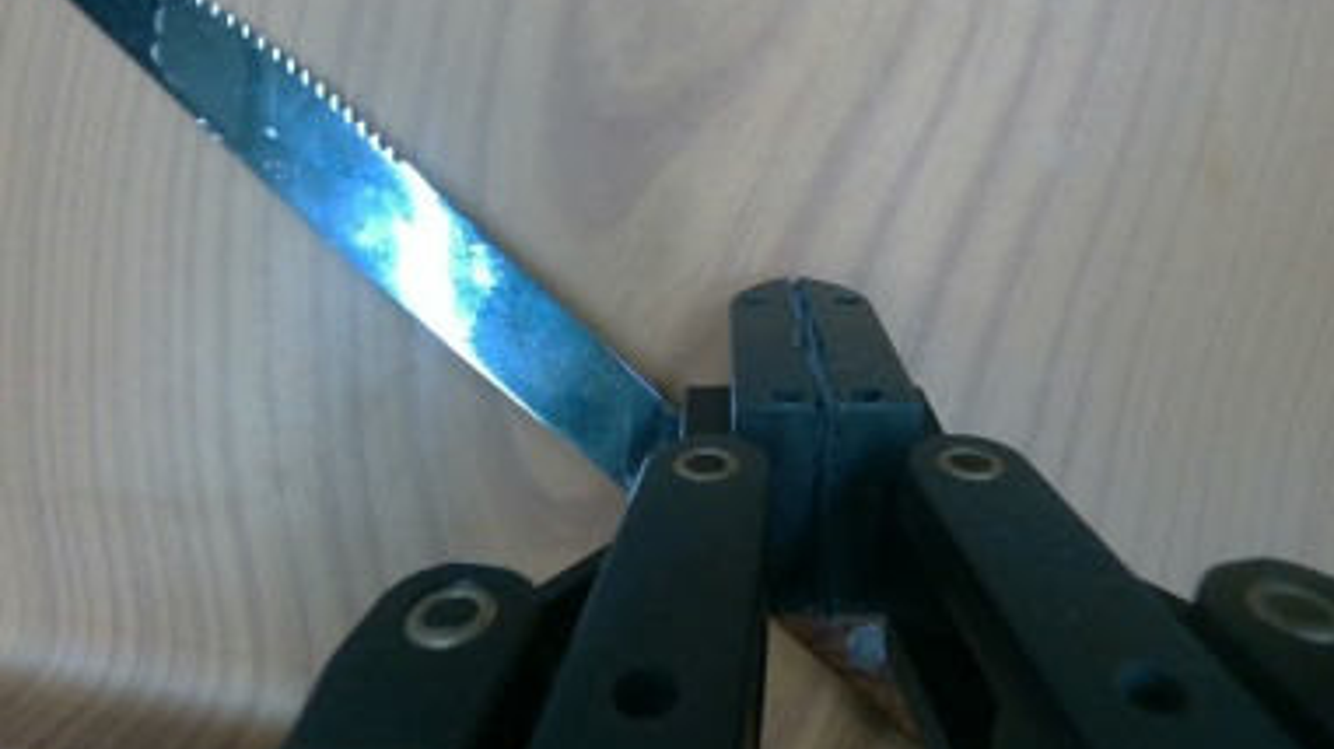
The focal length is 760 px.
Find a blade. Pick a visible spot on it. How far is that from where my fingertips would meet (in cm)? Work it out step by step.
Where the fingertips would meet: at (810, 388), depth ≈ 11.2 cm
Blade: at (239, 85), depth ≈ 10.5 cm
Ahead = object depth - fingertip depth = 10.5 - 11.2 = -0.7 cm
Right of the fingertips ≈ -8.0 cm
Down from the fingertips ≈ -4.2 cm
Total distance = √(ahead² + right² + down²) = √((-0.7)² + (-8.0)² + (-4.2)²) = 9.1 cm
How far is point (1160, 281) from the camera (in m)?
0.112
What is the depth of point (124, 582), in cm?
11.0
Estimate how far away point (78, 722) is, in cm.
10.7
